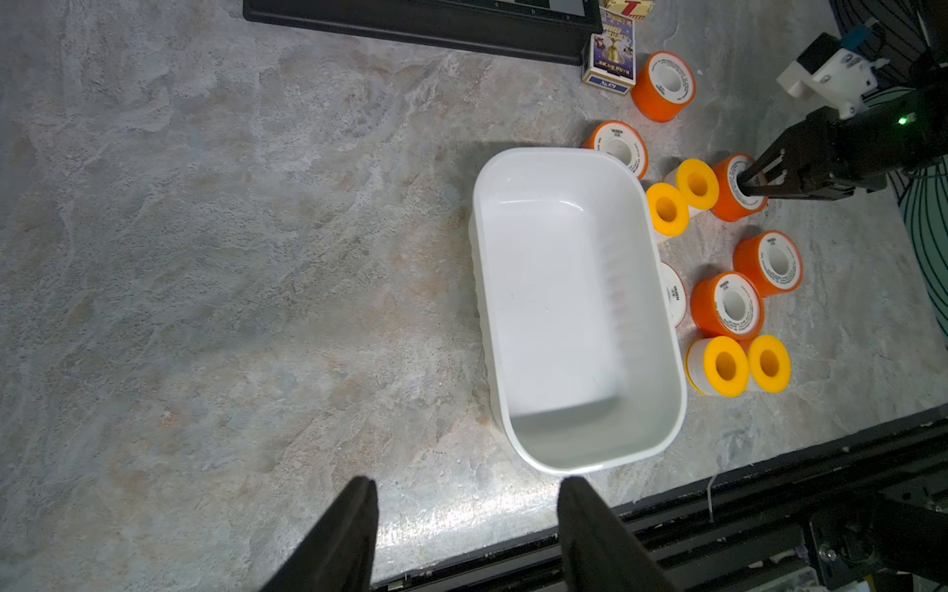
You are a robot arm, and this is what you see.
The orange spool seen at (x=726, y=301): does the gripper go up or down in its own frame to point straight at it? It's down in the gripper's frame.
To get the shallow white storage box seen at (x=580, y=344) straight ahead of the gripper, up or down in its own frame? It's down.
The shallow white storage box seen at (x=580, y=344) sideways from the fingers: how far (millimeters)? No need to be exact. 110 millimeters to the right, approximately.
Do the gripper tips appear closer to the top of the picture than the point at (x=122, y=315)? No.
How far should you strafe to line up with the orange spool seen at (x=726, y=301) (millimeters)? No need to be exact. Roughly 288 millimeters to the right.
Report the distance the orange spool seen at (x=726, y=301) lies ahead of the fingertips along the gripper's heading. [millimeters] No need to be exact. The orange spool seen at (x=726, y=301): 268 millimeters.
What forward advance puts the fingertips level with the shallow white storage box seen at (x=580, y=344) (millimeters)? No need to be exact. 210 millimeters more.
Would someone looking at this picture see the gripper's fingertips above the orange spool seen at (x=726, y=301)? No.
